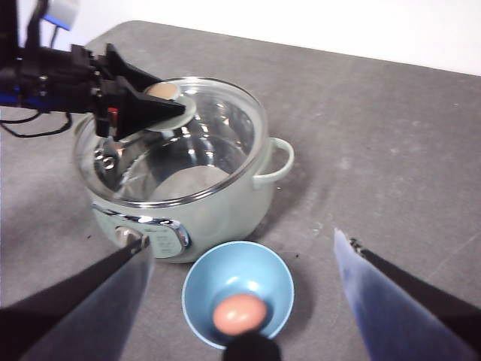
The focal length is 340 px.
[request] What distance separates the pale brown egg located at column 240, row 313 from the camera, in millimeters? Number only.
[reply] 365
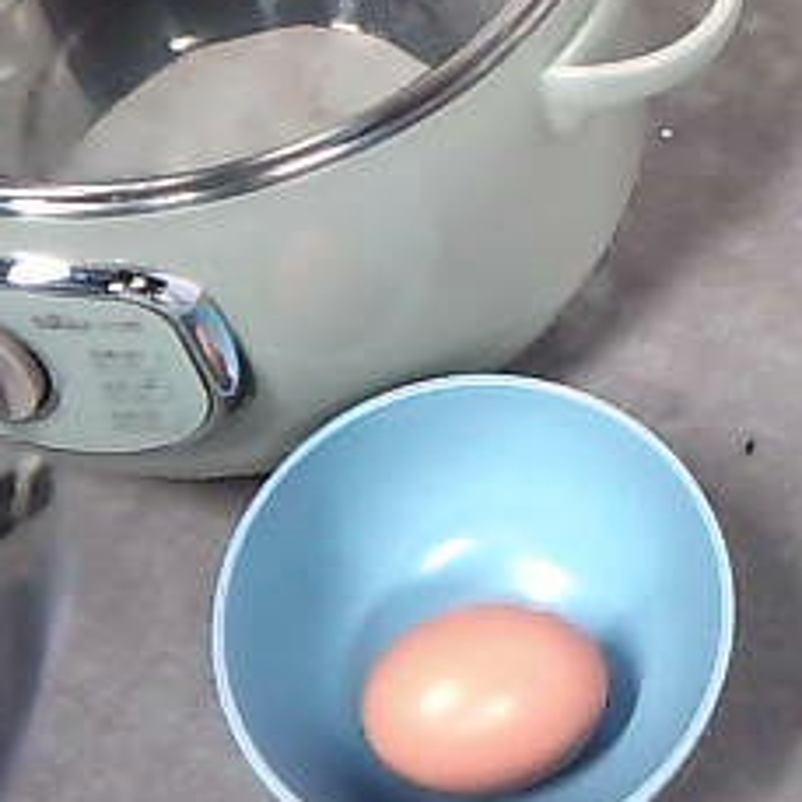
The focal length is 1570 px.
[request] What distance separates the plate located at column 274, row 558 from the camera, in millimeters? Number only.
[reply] 389
